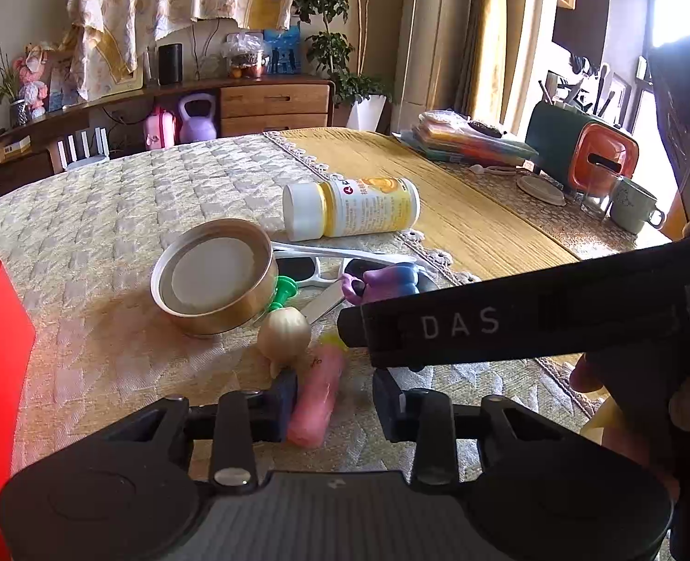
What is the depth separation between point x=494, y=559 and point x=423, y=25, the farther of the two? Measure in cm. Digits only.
130.5
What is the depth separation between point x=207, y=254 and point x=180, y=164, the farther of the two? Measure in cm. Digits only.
20.3
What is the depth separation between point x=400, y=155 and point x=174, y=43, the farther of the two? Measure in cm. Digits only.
77.5
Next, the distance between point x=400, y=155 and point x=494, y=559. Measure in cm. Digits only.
50.9
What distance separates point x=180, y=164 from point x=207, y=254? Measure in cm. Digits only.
27.9
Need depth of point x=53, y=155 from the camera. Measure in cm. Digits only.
109.0
